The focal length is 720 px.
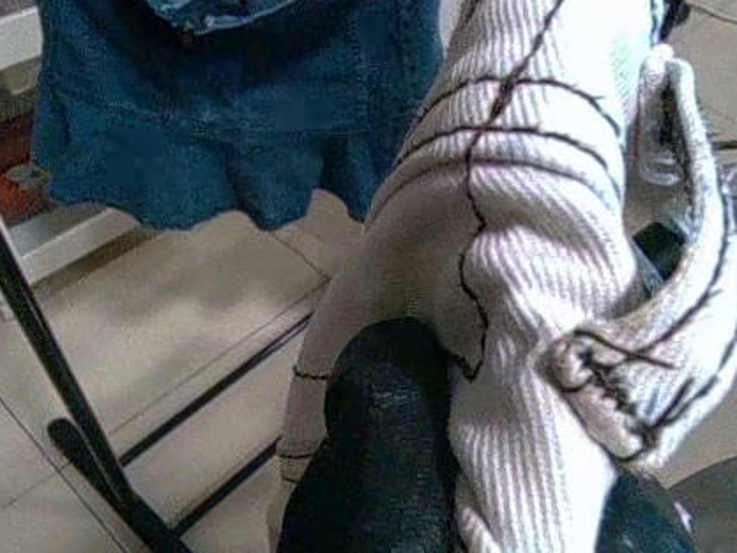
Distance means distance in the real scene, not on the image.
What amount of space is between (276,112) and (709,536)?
1.774 feet

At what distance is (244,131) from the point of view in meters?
0.737

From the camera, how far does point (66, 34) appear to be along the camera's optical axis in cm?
66.8

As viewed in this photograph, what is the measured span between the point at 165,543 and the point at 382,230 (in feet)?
3.074

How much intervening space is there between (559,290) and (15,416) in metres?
1.129

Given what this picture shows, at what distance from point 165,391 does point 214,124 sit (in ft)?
1.660

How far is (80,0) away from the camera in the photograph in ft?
2.123

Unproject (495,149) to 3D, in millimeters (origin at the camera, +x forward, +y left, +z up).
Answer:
(75, -13, 13)

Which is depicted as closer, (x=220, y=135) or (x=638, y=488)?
(x=638, y=488)

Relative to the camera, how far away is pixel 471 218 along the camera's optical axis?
7.4 cm

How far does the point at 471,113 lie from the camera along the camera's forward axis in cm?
8.6

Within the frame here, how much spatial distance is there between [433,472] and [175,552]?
3.089 feet

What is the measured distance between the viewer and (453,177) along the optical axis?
7.7 centimetres

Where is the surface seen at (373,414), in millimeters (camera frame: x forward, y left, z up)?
(66, -1, -13)

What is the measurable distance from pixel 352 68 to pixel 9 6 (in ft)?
1.706

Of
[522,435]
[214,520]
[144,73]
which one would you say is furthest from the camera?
[214,520]

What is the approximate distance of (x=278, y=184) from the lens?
2.584 feet

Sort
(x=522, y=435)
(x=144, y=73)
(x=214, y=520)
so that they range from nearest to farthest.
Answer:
1. (x=522, y=435)
2. (x=144, y=73)
3. (x=214, y=520)

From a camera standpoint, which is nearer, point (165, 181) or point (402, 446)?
point (402, 446)

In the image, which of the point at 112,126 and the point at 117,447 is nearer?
the point at 112,126

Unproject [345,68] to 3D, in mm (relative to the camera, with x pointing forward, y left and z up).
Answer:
(703, 22, 201)

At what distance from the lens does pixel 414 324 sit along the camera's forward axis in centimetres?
7.6

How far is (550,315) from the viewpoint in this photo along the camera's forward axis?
64 millimetres
